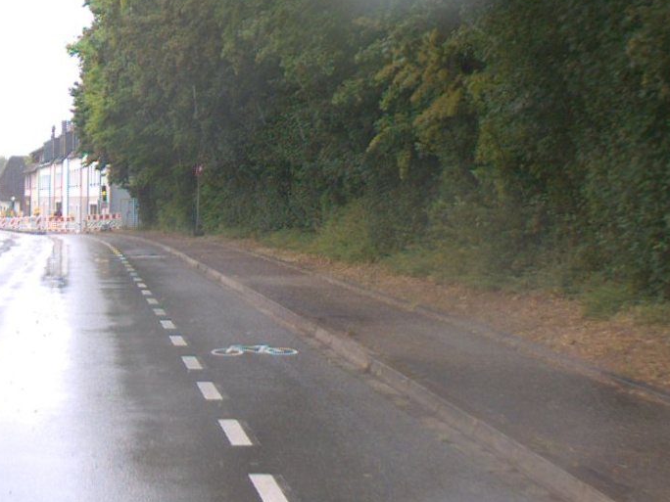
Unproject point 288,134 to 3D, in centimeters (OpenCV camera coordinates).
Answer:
(-95, -229, 3269)

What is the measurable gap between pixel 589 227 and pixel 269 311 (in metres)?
3.92

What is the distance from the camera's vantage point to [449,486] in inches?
326

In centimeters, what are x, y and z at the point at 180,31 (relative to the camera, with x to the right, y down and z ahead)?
(-335, -455, 3419)

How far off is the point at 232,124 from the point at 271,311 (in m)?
20.3

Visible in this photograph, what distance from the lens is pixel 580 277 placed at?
17610mm

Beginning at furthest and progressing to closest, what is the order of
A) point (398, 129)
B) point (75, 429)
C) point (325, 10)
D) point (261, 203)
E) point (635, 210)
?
1. point (261, 203)
2. point (325, 10)
3. point (398, 129)
4. point (635, 210)
5. point (75, 429)

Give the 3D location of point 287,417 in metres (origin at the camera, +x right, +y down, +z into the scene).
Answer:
(-0.32, 1.06, 10.73)

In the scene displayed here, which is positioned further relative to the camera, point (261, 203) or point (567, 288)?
point (261, 203)

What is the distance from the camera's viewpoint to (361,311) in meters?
18.3

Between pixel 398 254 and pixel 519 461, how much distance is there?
52.7ft

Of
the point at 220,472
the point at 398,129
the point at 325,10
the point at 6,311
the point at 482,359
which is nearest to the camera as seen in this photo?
the point at 220,472

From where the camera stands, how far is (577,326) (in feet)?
49.8

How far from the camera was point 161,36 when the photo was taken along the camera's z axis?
35353 mm

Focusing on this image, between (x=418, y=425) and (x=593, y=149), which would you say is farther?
(x=593, y=149)

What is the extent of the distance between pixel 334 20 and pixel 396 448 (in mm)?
15117

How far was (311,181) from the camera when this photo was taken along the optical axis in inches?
1361

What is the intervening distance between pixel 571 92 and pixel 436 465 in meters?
8.15

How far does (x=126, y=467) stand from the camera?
8458 millimetres

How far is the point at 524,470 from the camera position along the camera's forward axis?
8.73 metres

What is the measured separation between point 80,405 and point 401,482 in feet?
10.7

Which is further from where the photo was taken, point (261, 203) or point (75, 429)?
point (261, 203)

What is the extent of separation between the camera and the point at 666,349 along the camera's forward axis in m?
12.9
